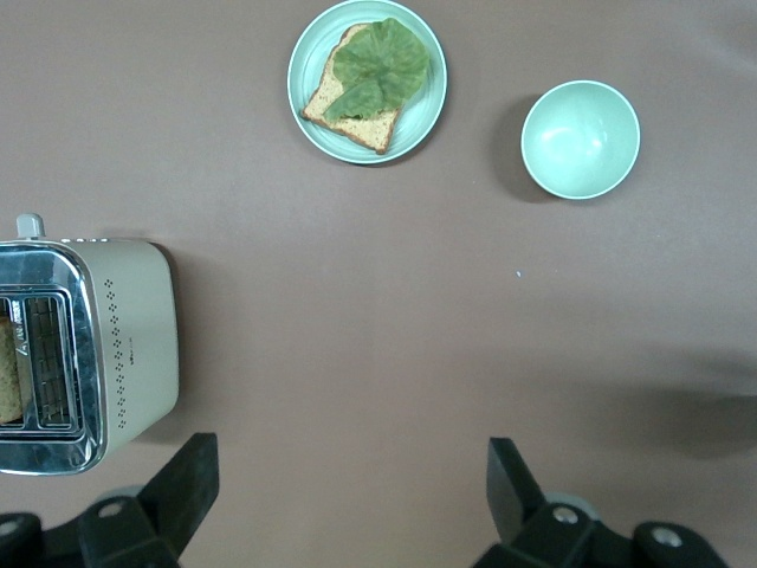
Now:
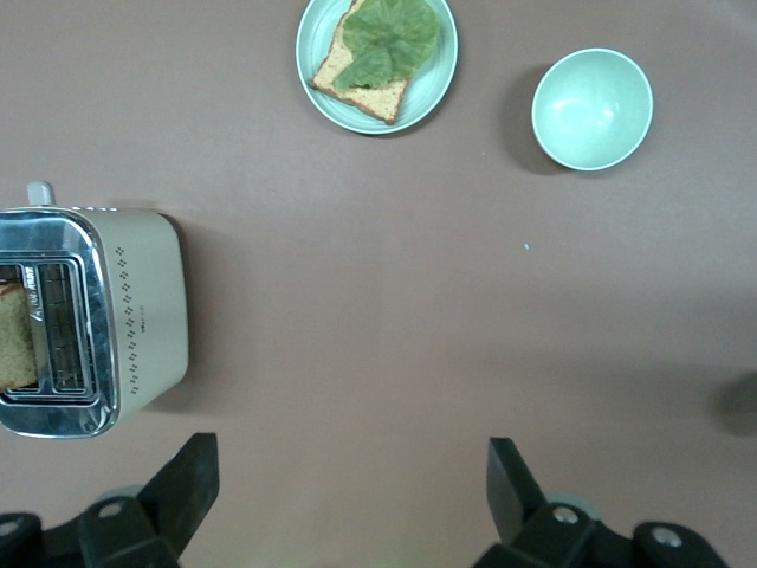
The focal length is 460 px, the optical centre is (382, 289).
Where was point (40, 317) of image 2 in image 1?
[26, 352]
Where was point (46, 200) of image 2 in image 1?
[36, 232]
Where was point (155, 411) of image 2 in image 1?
[145, 443]
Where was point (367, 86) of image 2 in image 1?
[357, 117]
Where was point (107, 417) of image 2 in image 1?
[93, 452]
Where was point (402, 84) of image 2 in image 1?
[393, 115]
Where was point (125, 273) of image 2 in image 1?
[114, 306]
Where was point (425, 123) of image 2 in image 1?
[416, 153]
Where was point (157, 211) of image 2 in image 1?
[148, 240]
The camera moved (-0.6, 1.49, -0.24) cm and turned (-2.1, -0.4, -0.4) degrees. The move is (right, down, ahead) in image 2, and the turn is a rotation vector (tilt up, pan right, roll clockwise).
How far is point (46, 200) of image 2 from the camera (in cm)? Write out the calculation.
Same point in image 1: (36, 232)
Lens distortion: small
Without the rotation = (36, 232) rotated by (2.1, 0.4, 0.4) degrees = (40, 213)
Parallax in y = 213 − 200 = 13 px
Pixels from centre = 213 − 289 = -76 px
Depth = (focal length × move down − pixels from centre × move ahead) ÷ parallax = (460 × 1.49 − (-76) × (-0.24)) ÷ 13 = (685.4 − 18.24) ÷ 13 = 667.16 ÷ 13 = 51.3 cm
